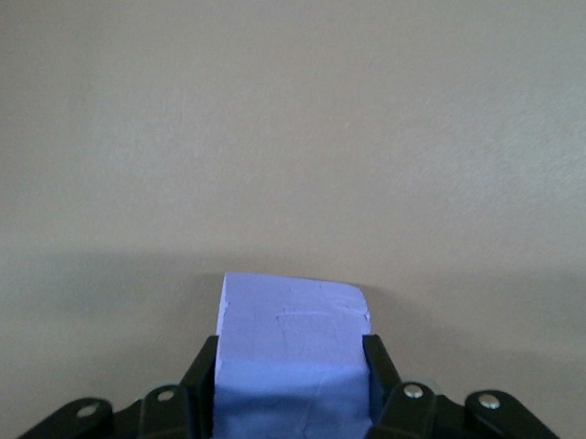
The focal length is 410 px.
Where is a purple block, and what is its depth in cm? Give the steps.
Location: (291, 367)
Endpoints: (216, 362), (367, 369)
Size in pixels = sqrt((367 - 216)^2 + (369 - 362)^2) = 151 px
Real size: about 4.7 cm
Distance from the camera = focal length * real size / size in pixels = 410 * 4.7 / 151 = 12.8 cm
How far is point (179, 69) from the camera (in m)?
0.204
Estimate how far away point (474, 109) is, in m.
0.200
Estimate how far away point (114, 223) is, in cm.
20.6
